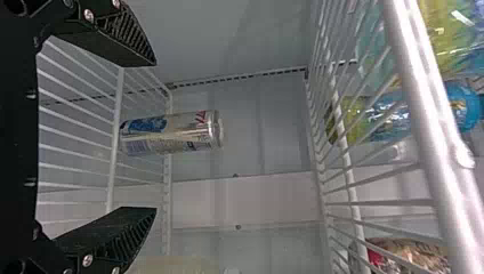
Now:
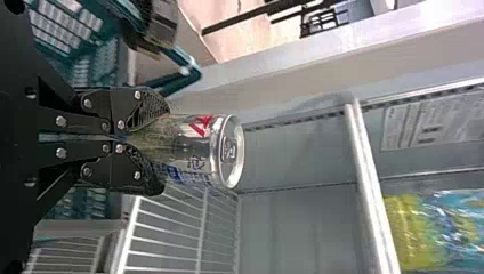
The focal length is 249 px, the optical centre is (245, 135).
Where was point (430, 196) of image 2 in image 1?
out of view
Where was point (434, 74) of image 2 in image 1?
out of view
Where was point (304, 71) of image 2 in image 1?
out of view
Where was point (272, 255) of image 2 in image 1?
[210, 153]
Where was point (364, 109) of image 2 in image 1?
out of view
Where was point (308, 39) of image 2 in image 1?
out of view
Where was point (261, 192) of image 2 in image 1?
[197, 86]
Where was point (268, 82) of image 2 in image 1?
out of view
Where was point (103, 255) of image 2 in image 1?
out of view
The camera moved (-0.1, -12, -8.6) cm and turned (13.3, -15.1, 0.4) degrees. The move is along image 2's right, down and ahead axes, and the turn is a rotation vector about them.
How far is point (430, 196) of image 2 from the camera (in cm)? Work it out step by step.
In image 1: out of view, so can't triangulate
Estimated depth ≈ 21.7 cm
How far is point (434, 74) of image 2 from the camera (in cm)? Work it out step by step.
In image 1: out of view, so can't triangulate
Estimated depth ≈ 25.1 cm
